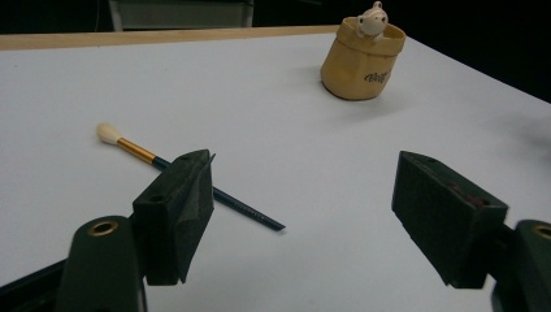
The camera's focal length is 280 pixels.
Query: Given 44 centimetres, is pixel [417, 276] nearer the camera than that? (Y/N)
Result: Y
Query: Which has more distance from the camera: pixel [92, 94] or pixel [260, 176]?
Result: pixel [92, 94]
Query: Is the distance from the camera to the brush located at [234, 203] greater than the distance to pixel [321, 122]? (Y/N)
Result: N
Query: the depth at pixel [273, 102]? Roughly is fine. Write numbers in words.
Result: thirty-one centimetres
